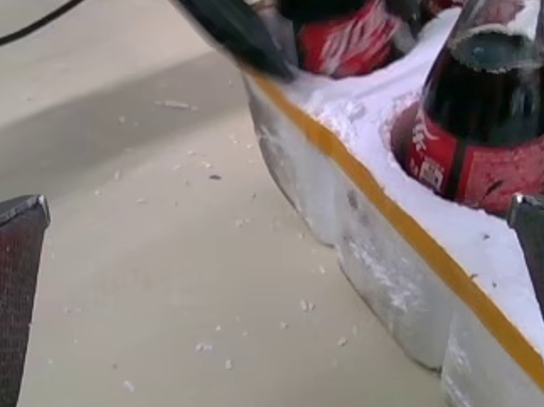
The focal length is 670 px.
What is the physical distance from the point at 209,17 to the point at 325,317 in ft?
0.500

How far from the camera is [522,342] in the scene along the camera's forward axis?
0.692 feet

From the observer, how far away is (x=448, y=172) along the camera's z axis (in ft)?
0.841

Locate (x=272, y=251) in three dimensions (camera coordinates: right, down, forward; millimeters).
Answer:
(-1, 25, 357)

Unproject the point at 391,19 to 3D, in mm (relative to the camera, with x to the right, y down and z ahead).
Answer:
(53, -84, 306)

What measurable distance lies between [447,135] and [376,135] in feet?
0.092

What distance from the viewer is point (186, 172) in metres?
0.403

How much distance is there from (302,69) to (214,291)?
12.1cm

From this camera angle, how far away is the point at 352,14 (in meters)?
0.289

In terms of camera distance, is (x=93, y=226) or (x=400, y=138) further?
(x=93, y=226)

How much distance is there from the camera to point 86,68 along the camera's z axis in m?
0.486

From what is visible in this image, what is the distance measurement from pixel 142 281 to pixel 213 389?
74 millimetres

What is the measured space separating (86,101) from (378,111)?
0.249m

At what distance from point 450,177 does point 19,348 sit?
0.199 m

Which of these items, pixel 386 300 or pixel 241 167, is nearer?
pixel 386 300

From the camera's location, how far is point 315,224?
338 mm

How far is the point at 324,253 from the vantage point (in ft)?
1.164

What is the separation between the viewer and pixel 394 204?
0.248 metres

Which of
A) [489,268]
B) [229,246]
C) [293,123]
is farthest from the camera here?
[229,246]

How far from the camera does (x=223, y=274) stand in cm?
34.9

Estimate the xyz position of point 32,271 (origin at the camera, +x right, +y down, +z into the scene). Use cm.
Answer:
(-3.5, 1.0, 9.3)

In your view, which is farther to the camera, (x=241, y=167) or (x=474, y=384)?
(x=241, y=167)

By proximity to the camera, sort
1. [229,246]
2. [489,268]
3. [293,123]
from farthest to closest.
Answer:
[229,246]
[293,123]
[489,268]
